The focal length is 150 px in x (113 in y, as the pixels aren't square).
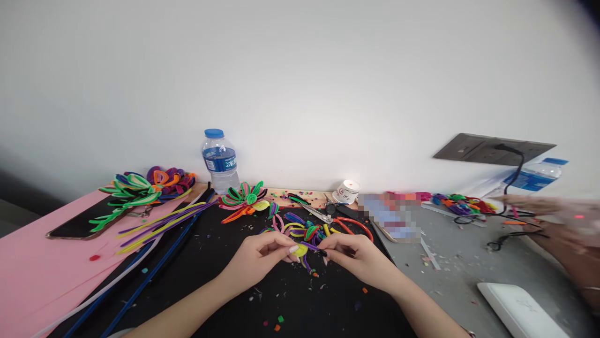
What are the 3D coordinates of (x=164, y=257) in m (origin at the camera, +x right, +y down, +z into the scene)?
(-0.237, 0.205, 0.259)

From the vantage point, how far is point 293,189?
1.524 ft

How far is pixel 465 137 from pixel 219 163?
0.540m

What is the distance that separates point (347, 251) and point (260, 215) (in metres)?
0.209

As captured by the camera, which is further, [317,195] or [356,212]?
[317,195]

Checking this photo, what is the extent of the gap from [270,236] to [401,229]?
1.085ft

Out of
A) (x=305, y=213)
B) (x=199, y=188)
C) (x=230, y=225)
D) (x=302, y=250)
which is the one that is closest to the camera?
(x=302, y=250)

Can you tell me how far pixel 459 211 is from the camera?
42.5 centimetres

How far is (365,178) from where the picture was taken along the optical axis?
52.4 cm

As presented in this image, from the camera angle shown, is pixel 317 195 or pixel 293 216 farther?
pixel 317 195

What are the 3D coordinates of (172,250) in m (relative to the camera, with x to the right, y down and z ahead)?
(-0.231, 0.196, 0.269)

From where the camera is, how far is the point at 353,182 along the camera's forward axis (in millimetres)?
421

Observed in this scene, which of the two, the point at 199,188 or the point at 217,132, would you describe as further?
the point at 199,188

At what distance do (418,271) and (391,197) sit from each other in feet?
0.787

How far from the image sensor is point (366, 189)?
50.0cm

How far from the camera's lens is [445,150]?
356mm

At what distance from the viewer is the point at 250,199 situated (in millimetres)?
317

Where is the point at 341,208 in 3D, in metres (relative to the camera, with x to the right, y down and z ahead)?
(0.113, 0.140, 0.402)

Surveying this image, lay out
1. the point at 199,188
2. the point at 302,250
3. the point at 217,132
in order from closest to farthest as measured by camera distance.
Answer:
the point at 302,250 → the point at 217,132 → the point at 199,188

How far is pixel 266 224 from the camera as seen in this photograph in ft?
1.109

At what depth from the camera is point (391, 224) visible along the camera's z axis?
1.245 feet

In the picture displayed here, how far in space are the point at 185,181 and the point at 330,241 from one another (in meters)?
0.392

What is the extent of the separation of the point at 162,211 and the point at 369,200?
586mm
